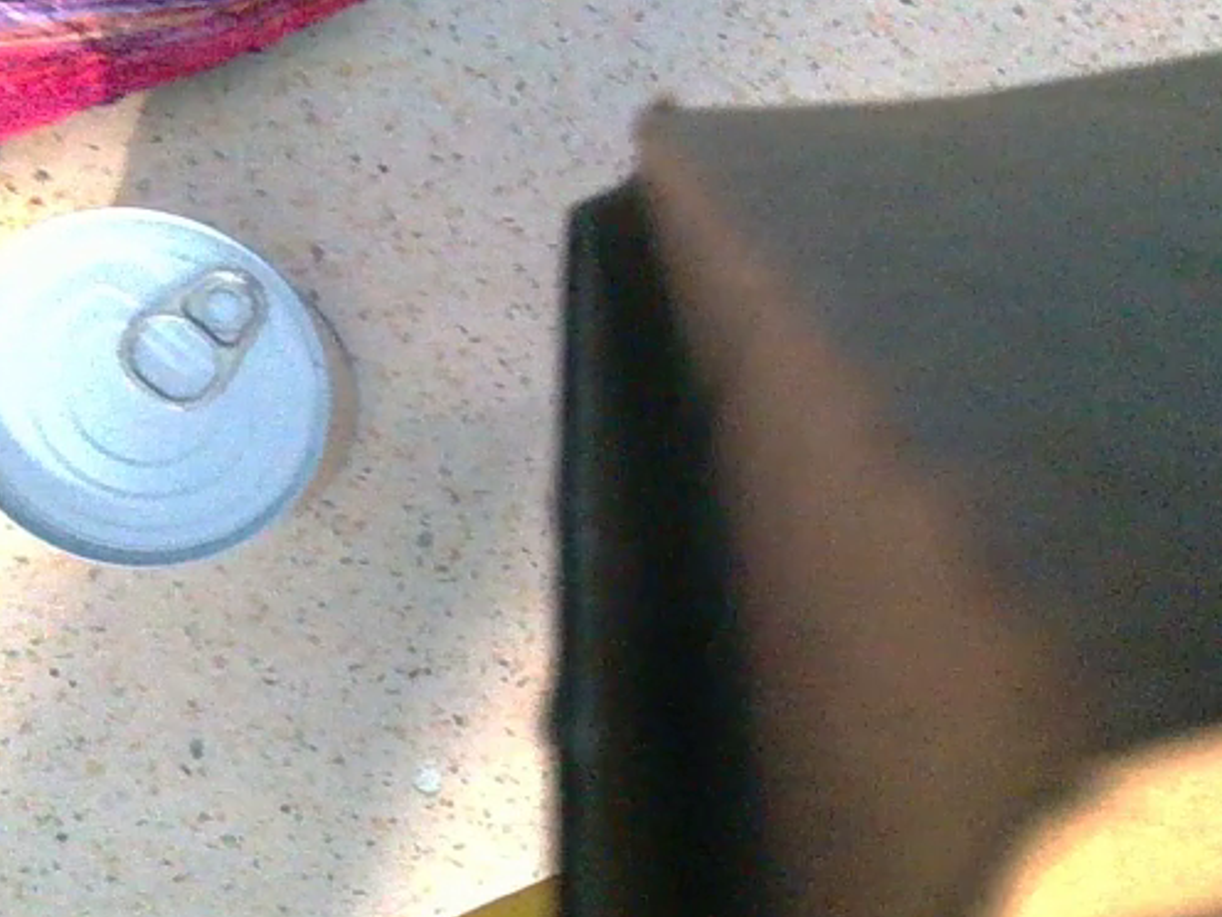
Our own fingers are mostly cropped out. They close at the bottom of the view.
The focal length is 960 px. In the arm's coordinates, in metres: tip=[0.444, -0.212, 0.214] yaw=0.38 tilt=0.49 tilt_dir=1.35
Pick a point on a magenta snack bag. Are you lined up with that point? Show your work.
Magenta snack bag: pixel (25, 35)
Going straight down, the gripper lands at: (521, 607)
Gap right in the image ≈ -0.108 m
Gap up in the image ≈ 0.136 m
Image right, in the arm's axes = (cos(yaw), sin(yaw)) = (cos(0.38), sin(0.38)) = (0.929, 0.371)
Image up, in the arm's axes = (-sin(yaw), cos(yaw)) = (-0.371, 0.929)
Move = gap right * image right + gap up * image up = -0.108 * (0.929, 0.371) + 0.136 * (-0.371, 0.929) = (-0.151, 0.086) m
Goal = tip + move = (0.444, -0.212) + (-0.151, 0.086) = (0.293, -0.126) m
Distance to move = sqrt((-0.151)^2 + 0.086^2) = 0.174 m
Lined up (within 0.02 m)? 0.174 >= 0.02, so no
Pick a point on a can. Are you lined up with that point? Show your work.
Can: pixel (146, 393)
Going straight down, the gripper lands at: (521, 607)
Gap right in the image ≈ -0.082 m
Gap up in the image ≈ 0.058 m
Image right, in the arm's axes = (cos(yaw), sin(yaw)) = (cos(0.38), sin(0.38)) = (0.929, 0.371)
Image up, in the arm's axes = (-sin(yaw), cos(yaw)) = (-0.371, 0.929)
Move = gap right * image right + gap up * image up = -0.082 * (0.929, 0.371) + 0.058 * (-0.371, 0.929) = (-0.098, 0.023) m
Goal = tip + move = (0.444, -0.212) + (-0.098, 0.023) = (0.346, -0.189) m
Distance to move = sqrt((-0.098)^2 + 0.023^2) = 0.101 m
Lined up (within 0.02 m)? 0.101 >= 0.02, so no
